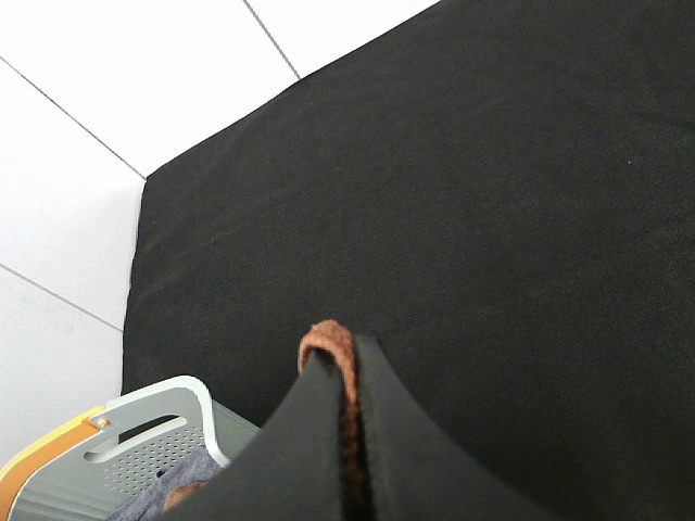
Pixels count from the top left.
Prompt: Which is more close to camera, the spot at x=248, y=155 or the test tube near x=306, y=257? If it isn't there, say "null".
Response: null

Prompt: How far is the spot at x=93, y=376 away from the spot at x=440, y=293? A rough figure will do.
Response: 51 centimetres.

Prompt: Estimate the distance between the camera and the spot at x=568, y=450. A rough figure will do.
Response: 46 centimetres.

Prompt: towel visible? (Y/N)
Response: Y.

